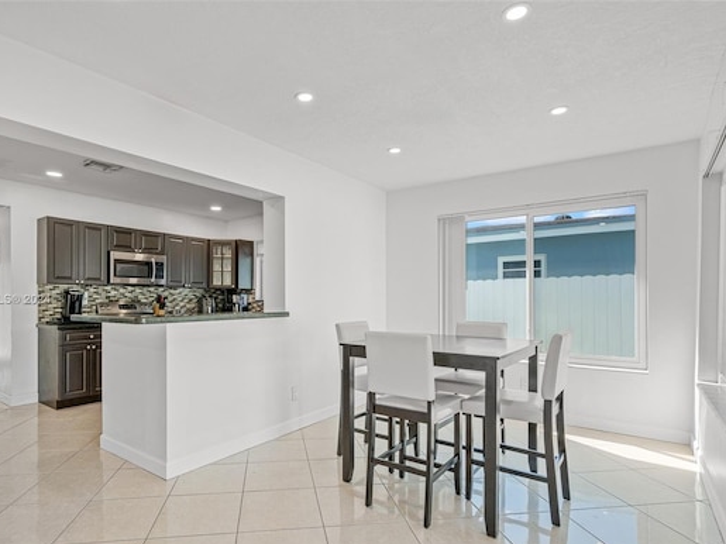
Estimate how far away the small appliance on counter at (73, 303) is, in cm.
528.1
